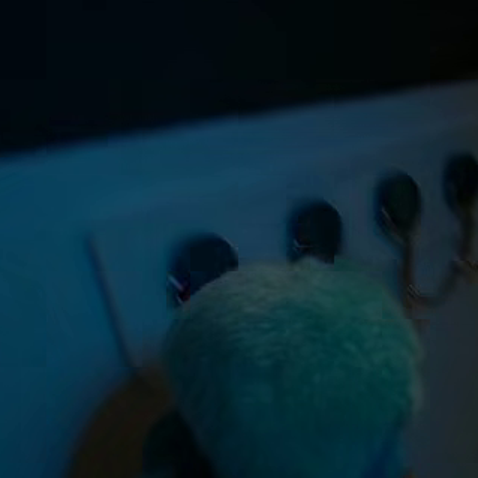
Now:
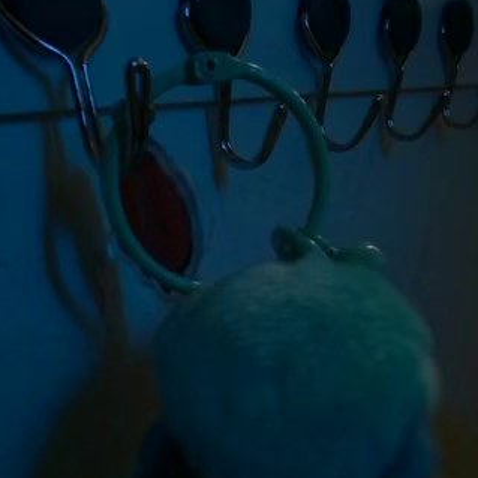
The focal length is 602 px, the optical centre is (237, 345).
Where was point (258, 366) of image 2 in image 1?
on the gripper
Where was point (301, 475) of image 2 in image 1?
on the gripper
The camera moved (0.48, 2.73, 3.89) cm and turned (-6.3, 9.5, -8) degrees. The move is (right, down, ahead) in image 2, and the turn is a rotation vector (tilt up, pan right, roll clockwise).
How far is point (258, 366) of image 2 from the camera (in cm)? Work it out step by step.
Same point in image 1: it moves with the camera, so can't triangulate
Depth by eye: about 6.7 cm
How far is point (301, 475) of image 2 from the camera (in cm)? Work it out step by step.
Same point in image 1: it moves with the camera, so can't triangulate
Depth by eye: about 7.0 cm
